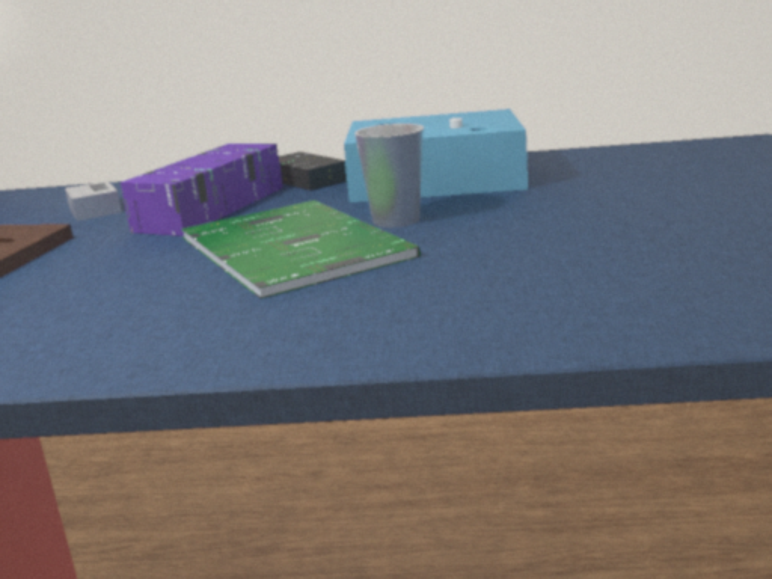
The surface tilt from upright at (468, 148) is 0 deg.
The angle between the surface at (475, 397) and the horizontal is 90 deg.
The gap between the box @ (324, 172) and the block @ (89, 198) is 200 millimeters.
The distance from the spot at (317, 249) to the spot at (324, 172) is 292 millimeters.
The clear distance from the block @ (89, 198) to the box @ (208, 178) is 77 millimeters.
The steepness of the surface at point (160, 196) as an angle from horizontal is 90 deg.
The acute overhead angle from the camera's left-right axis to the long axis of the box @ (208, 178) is 66 deg.
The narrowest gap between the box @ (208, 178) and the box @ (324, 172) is 13 millimeters.
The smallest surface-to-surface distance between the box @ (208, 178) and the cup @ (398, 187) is 179 millimeters.
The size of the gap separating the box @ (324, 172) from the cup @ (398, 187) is 166 millimeters.
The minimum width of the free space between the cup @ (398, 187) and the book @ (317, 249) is 18 millimeters.
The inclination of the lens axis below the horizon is 21 deg.
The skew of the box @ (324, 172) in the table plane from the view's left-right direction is 52 deg.
